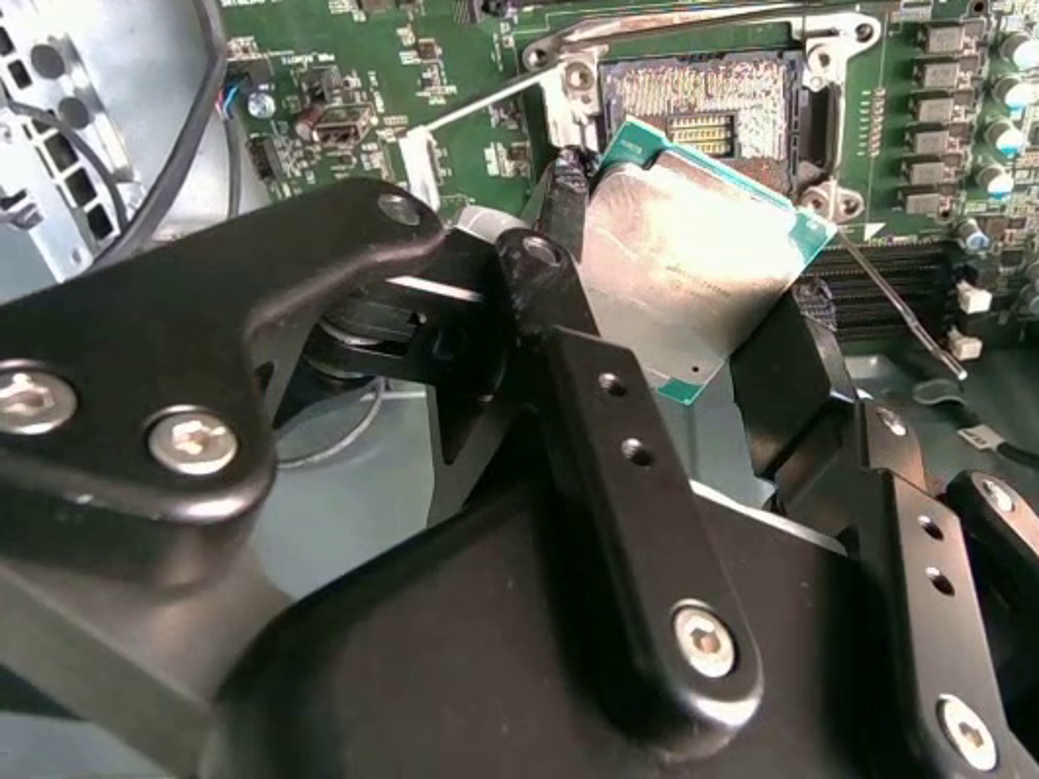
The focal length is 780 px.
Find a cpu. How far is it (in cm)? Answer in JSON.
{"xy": [685, 259], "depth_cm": 14.4}
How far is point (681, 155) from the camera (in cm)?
13.9
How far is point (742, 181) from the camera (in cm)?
14.2
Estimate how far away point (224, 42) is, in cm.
21.5
